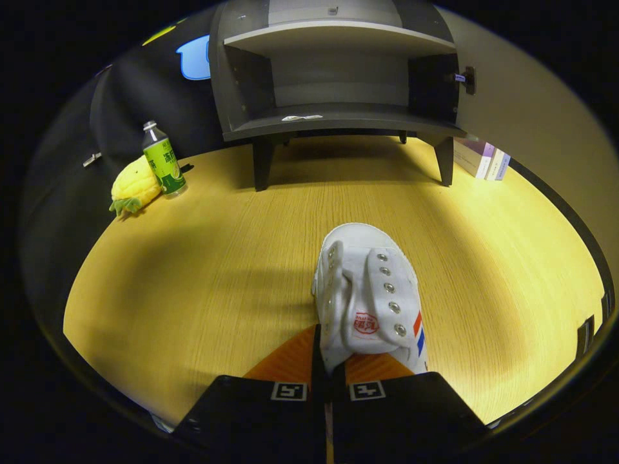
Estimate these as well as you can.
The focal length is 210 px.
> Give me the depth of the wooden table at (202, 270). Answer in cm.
22.0 cm
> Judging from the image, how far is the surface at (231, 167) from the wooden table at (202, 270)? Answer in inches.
11.5 in
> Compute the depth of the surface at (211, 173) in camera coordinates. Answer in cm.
41.8 cm
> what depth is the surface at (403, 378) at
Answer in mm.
61 mm
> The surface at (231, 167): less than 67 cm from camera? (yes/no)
Yes
